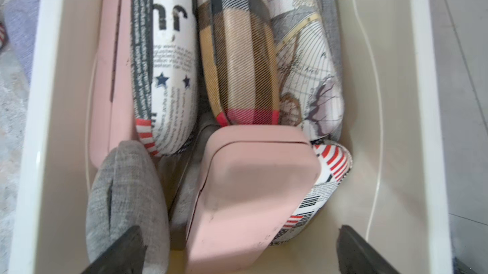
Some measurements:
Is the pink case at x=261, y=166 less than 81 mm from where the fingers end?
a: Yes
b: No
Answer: a: Yes
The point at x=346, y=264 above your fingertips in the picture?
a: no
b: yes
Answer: a: no
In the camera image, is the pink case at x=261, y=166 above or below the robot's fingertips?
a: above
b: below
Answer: a: above
